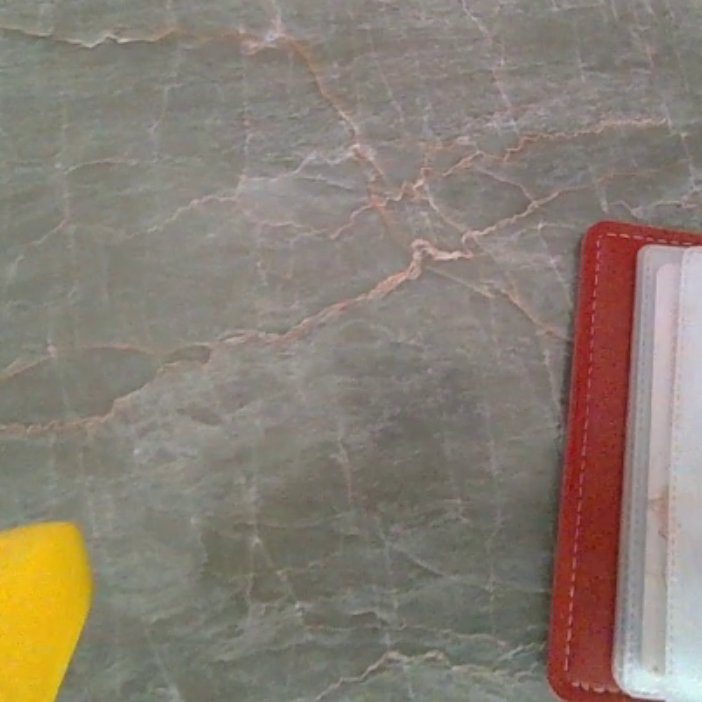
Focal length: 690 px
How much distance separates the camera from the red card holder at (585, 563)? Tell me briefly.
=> Roughly 15.2 centimetres from the viewpoint.
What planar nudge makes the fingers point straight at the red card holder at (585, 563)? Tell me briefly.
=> It needs 3.7 centimetres right and 5.0 centimetres down.
